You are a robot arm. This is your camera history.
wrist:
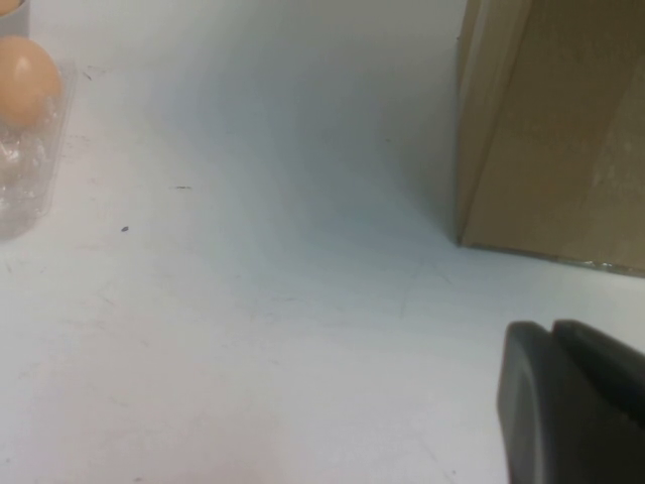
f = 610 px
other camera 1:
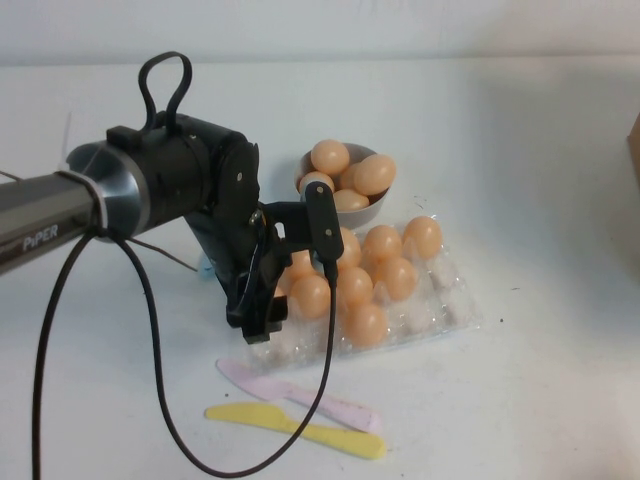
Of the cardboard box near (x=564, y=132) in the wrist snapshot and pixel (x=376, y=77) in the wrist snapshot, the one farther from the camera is pixel (x=376, y=77) in the wrist snapshot.
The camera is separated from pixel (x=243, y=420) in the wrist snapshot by 24 centimeters.
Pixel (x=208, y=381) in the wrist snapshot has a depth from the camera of 25 centimeters.
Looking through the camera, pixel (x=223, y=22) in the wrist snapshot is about 51 centimeters away.
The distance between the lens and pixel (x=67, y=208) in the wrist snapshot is 34 centimeters.
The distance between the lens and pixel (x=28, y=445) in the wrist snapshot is 23 centimeters.
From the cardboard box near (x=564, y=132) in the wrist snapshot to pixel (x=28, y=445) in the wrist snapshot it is 26 centimeters.
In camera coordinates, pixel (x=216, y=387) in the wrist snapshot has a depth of 25 centimeters.
